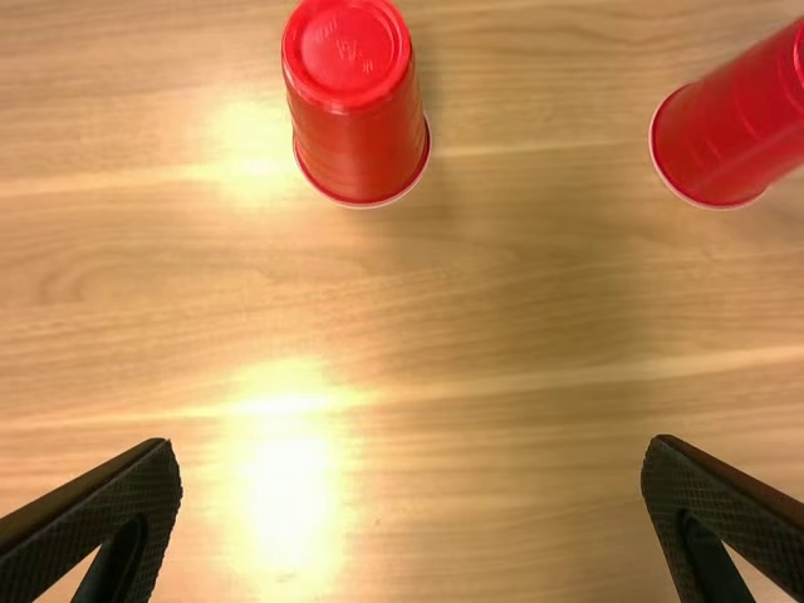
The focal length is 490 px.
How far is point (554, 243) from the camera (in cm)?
34.3
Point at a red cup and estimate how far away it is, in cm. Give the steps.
Position in the image: (726, 132)
Edge pixels: (716, 70), (778, 178)
Size in the image = sqrt((778 - 716)^2 + (178 - 70)^2) = 125 px
True size ≈ 7.7 cm
Depth = focal length * true size / size in the image = 490 * 7.7 / 125 = 30.2 cm
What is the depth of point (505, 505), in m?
0.329
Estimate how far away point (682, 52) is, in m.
0.356
